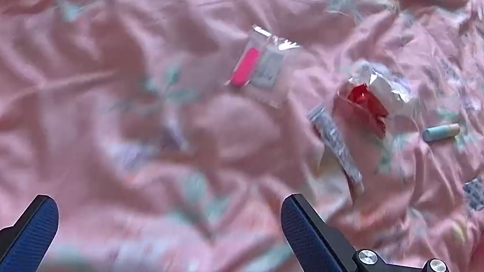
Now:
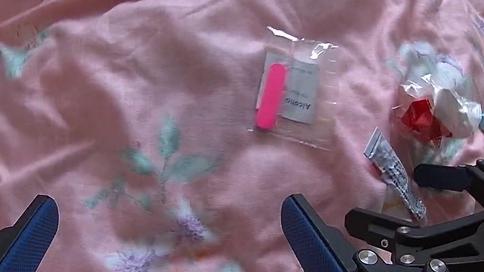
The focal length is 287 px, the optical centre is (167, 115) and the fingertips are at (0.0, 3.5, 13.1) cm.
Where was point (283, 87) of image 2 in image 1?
[255, 63]
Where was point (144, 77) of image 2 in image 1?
[163, 37]
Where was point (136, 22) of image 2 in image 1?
[165, 3]
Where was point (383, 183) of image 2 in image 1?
[321, 142]
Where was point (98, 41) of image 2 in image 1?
[137, 9]
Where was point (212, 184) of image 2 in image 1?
[195, 110]
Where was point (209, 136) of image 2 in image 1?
[198, 81]
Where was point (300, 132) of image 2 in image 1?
[261, 93]
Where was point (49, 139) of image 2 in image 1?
[85, 65]
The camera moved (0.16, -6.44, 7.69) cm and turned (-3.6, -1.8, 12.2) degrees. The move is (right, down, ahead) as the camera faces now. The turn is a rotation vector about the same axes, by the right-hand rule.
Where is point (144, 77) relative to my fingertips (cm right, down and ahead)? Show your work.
In image 1: (163, 37)
Lens distortion: small
With the camera's turn undone = (163, 37) rotated by (3.6, 1.8, -12.2) degrees = (153, 19)
Disparity in y = 19 − 77 = -58 px
Pixels from centre = 19 − 115 = -96 px
Depth = (focal length × move down − pixels from centre × move ahead) / disparity = (287 × (-6.44) − (-96) × 7.69) / (-58) = (-1848.28 − (-738.24)) / (-58) = -1110.04 / (-58) = 19.1 cm
Right of the camera = (x − centre x) × depth / focal length = (144 − 167) × 19.1 / 287 = -1.5 cm
Down from the camera = (y − centre y) × depth / focal length = (77 − 115) × 19.1 / 287 = -2.5 cm
From the fingertips = (right, down, depth) − fingertips = (-1.5, -2.5, 19.1) − (0.0, 3.5, 13.1) = (-1.5, -6.0, 6.0) cm
If I closed now, would that point be between the fingertips? no
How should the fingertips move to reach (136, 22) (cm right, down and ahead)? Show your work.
In image 1: (165, 3)
Lens distortion: too large to triangulate
Depth ≈ 19.4 cm
Right of the camera ≈ -2.2 cm
Down from the camera ≈ -6.6 cm
From the fingertips = (right, down, depth) − fingertips = (-2.2, -6.6, 19.4) − (0.0, 3.5, 13.1) = (-2.2, -10.1, 6.3) cm
If I closed now, would that point be between the fingertips? no
